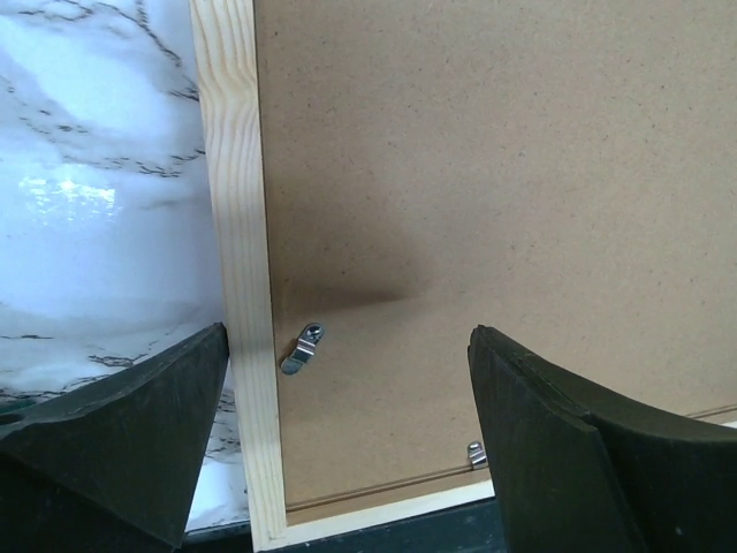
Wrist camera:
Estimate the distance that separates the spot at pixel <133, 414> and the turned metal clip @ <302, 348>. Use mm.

83

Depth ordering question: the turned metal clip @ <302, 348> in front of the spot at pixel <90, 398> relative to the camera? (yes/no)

No.

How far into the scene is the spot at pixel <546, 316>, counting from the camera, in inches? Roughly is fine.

8

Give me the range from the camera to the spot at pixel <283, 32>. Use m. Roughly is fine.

0.12

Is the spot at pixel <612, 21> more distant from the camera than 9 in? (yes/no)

No.

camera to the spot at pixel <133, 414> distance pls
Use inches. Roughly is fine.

3

